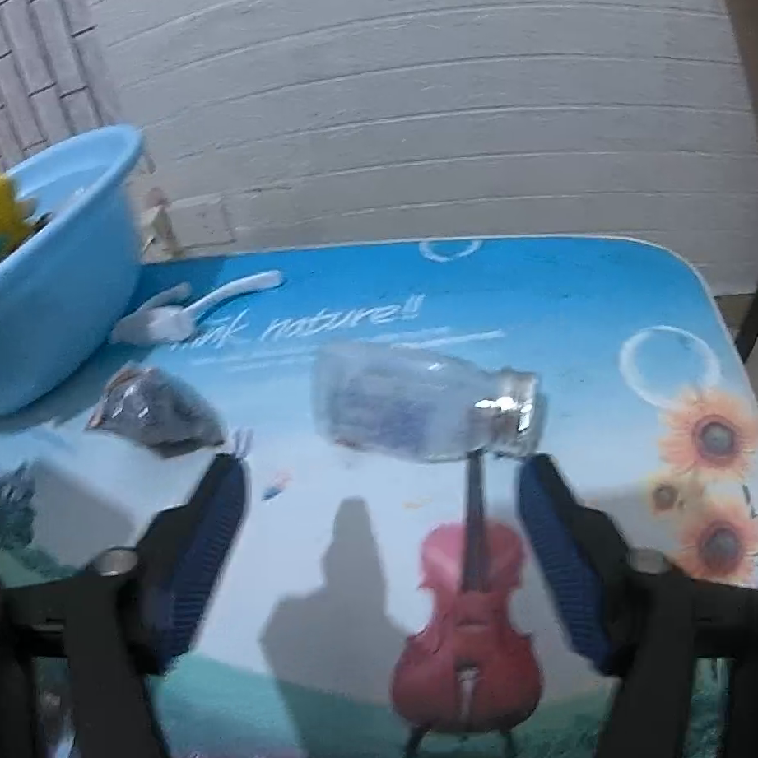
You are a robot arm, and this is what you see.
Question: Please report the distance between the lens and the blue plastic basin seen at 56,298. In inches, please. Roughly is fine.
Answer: Looks like 9 inches.

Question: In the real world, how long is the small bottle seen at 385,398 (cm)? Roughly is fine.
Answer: Looks like 8 centimetres.

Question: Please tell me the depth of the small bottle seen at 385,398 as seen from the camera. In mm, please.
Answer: Depth: 175 millimetres.

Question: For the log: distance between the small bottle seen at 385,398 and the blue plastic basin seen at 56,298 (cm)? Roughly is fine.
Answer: roughly 18 centimetres

